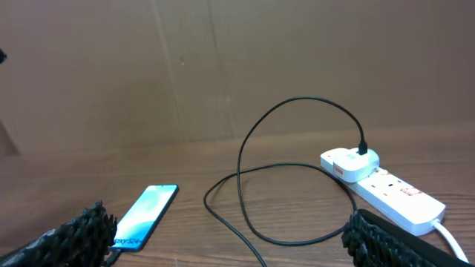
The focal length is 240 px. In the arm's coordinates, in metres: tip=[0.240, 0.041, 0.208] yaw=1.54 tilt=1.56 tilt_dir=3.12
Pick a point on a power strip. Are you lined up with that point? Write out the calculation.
Power strip: at (408, 206)
Going straight down, the gripper lands: below the picture
Gap right in the picture ≈ 0.201 m
Gap up in the picture ≈ 0.182 m
Picture right, in the arm's axes = (cos(yaw), sin(yaw)) = (cos(1.54), sin(1.54)) = (0.031, 1.000)
Picture up, in the arm's axes = (-sin(yaw), cos(yaw)) = (-1.000, 0.031)
Move = gap right × picture right + gap up × picture up = 0.201 × (0.031, 1.000) + 0.182 × (-1.000, 0.031) = (-0.176, 0.207) m
Goal = tip + move = (0.240, 0.041) + (-0.176, 0.207) = (0.064, 0.248) m
Distance to move = √((-0.176)² + 0.207²) = 0.272 m
Lined up (within 0.02 m)? 0.272 ≥ 0.02, so no
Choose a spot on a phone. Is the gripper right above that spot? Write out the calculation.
Phone: at (139, 222)
Going straight down, the gripper lands: below the picture
Gap right in the picture ≈ -0.213 m
Gap up in the picture ≈ 0.243 m
Picture right, in the arm's axes = (cos(yaw), sin(yaw)) = (cos(1.54), sin(1.54)) = (0.031, 1.000)
Picture up, in the arm's axes = (-sin(yaw), cos(yaw)) = (-1.000, 0.031)
Move = gap right × picture right + gap up × picture up = -0.213 × (0.031, 1.000) + 0.243 × (-1.000, 0.031) = (-0.250, -0.205) m
Goal = tip + move = (0.240, 0.041) + (-0.250, -0.205) = (-0.010, -0.164) m
Distance to move = √((-0.250)² + (-0.205)²) = 0.323 m
Lined up (within 0.02 m)? 0.323 ≥ 0.02, so no
